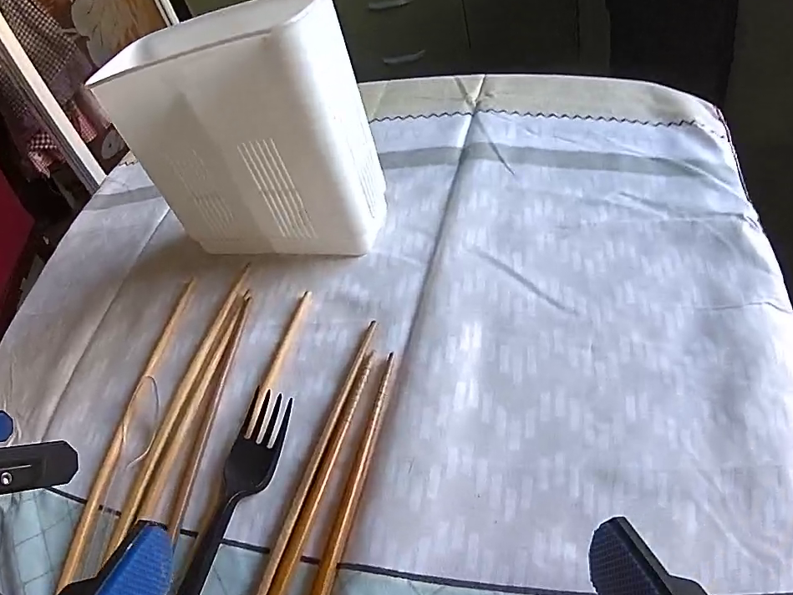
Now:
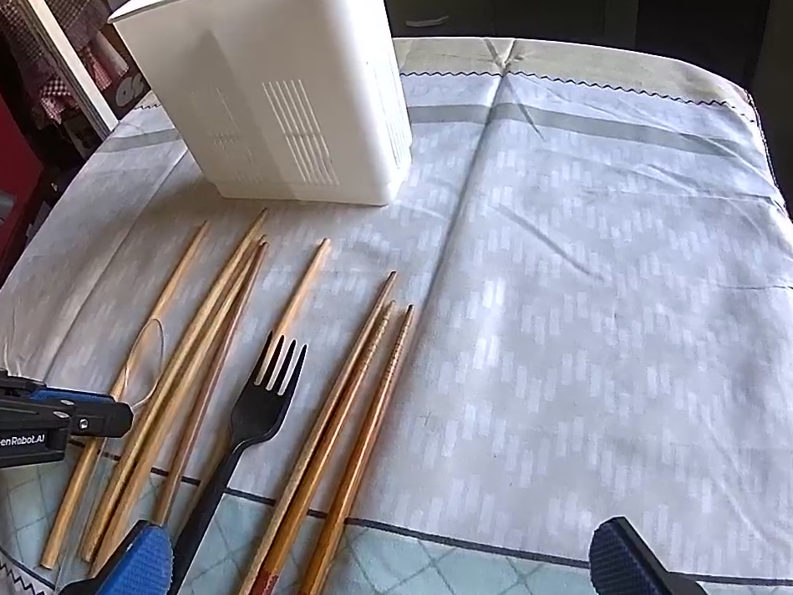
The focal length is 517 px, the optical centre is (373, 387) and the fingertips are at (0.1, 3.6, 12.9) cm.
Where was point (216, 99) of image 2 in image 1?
[194, 160]
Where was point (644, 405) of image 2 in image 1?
[624, 434]
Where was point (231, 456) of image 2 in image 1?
[226, 508]
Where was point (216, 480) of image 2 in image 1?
[213, 531]
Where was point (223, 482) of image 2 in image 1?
[220, 533]
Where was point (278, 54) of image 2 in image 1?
[249, 115]
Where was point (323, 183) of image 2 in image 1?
[301, 237]
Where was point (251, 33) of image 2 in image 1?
[222, 95]
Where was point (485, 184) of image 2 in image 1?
[459, 226]
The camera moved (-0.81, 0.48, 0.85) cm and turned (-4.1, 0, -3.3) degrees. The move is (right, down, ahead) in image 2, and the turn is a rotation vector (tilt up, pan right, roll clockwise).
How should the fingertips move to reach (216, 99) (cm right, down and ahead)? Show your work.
In image 1: (194, 160)
Lens distortion: too large to triangulate
Estimated depth ~ 24.5 cm
Right of the camera ~ -8.7 cm
Down from the camera ~ -15.9 cm
From the fingertips = (right, down, depth) - fingertips = (-8.7, -15.9, 24.5) - (0.1, 3.6, 12.9) = (-8.8, -19.5, 11.6) cm
If I closed now, would that point be between the fingertips? no
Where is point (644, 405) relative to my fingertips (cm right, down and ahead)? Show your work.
In image 1: (624, 434)
Lens distortion: too large to triangulate
Estimated depth ~ 21.0 cm
Right of the camera ~ 12.2 cm
Down from the camera ~ 0.8 cm
From the fingertips = (right, down, depth) - fingertips = (12.2, 0.8, 21.0) - (0.1, 3.6, 12.9) = (12.1, -2.8, 8.1) cm
If I closed now, would that point be between the fingertips? no
